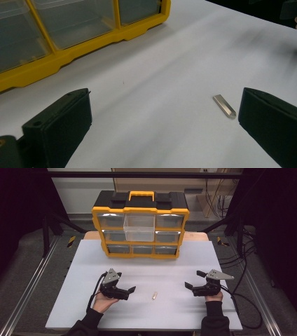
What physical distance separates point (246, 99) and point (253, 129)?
1.6 centimetres

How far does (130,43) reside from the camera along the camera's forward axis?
305 mm

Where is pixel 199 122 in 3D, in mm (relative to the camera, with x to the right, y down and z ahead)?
(64, 48, 192)

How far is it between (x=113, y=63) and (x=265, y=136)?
8.94 inches

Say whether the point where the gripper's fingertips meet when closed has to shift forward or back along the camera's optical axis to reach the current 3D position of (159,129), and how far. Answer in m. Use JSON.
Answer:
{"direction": "forward", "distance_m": 0.069}

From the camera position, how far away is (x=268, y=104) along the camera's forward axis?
7.1 cm

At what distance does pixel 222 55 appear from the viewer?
29.1cm

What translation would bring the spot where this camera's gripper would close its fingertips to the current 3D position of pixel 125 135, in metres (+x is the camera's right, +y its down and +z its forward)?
(-0.036, 0.052, 0.062)

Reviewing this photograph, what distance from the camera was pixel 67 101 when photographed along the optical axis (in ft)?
0.233

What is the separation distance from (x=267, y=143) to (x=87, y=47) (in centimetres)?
26.0

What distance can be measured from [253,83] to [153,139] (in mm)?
190

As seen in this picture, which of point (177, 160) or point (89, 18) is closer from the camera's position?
point (177, 160)

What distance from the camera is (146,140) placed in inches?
6.82

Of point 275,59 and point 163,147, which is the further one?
point 275,59

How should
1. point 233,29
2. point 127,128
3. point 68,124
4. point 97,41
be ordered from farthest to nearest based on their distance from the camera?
point 233,29
point 97,41
point 127,128
point 68,124

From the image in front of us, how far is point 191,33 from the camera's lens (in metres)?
0.343

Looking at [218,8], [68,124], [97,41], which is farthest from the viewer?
[218,8]

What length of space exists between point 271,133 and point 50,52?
26.6cm

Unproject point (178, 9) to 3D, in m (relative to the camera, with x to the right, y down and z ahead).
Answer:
(0.087, -0.213, 0.432)

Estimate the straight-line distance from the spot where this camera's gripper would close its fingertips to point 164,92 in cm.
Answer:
11.1

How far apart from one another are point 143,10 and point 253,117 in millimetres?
292

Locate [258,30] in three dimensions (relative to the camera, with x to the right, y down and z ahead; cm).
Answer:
(26.5, -12.9, 36.5)

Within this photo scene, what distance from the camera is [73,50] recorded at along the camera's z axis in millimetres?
242

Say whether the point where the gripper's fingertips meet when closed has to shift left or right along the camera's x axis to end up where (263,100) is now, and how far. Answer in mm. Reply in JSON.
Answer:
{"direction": "right", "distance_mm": 47}

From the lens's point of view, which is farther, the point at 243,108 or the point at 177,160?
the point at 177,160

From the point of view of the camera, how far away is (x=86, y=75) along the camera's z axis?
0.238 metres

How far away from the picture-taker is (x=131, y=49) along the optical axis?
0.953 feet
